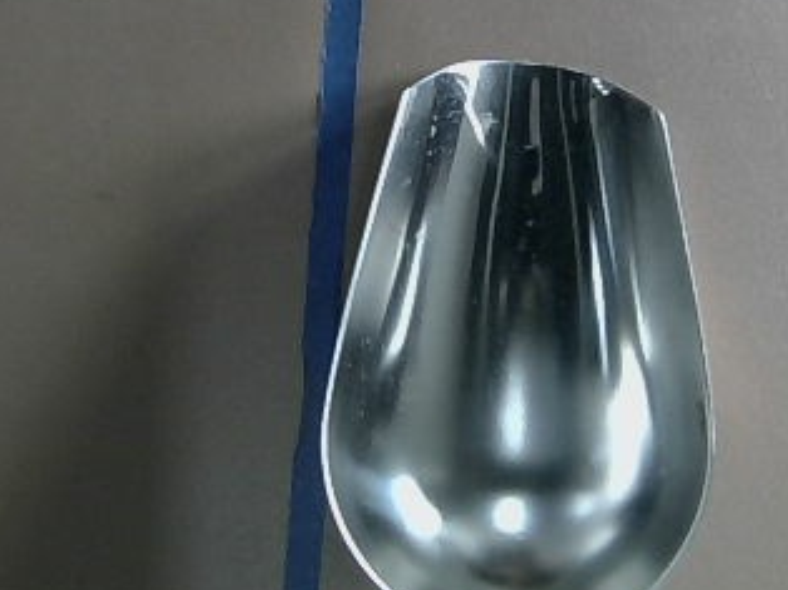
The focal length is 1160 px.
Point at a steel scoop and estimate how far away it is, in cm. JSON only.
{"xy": [518, 402], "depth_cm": 30.0}
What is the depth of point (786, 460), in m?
0.331
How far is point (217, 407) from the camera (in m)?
0.324
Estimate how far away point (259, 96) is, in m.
0.321
